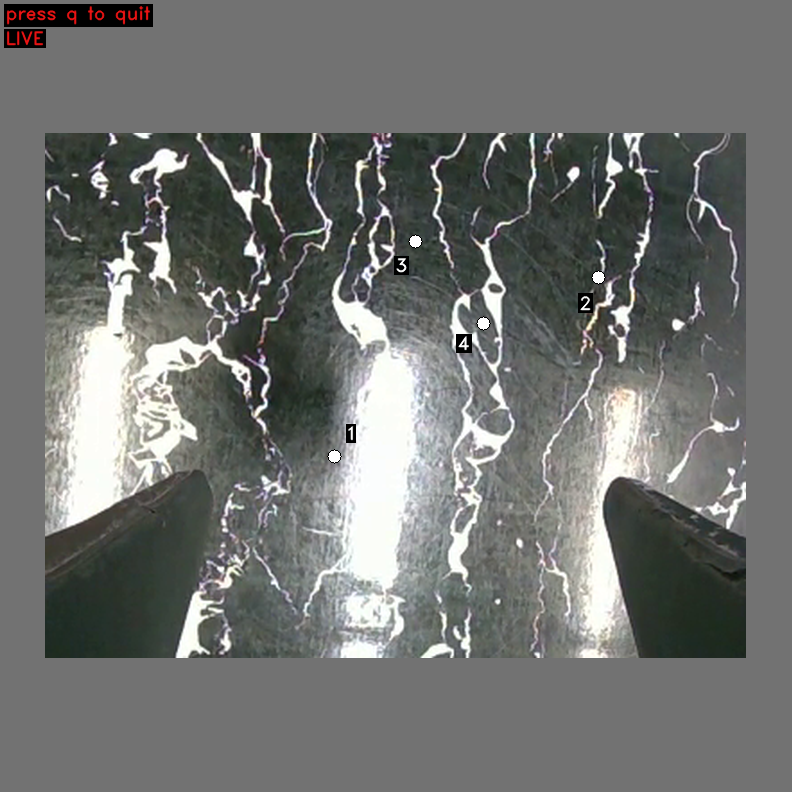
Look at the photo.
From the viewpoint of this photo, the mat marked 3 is 31.1 centimeters away.
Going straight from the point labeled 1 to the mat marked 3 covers 10.2 centimeters.
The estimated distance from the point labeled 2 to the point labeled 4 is 6.2 centimeters.
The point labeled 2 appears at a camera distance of 33.0 centimeters.
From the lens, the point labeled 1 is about 31.0 centimeters away.
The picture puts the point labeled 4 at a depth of 32.0 centimeters.
